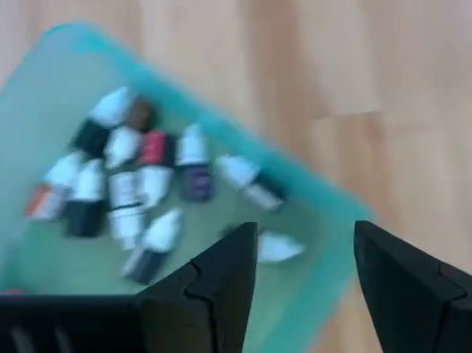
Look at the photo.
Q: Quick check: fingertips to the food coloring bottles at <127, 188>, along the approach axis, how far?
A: Approximately 8.5 centimetres
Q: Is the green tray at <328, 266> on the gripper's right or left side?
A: Right
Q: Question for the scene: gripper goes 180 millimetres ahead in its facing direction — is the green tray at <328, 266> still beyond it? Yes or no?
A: No
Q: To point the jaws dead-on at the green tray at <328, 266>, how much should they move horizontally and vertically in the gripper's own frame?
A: 2.2 centimetres right and 6.7 centimetres down
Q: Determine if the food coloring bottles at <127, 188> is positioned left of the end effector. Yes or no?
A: Yes
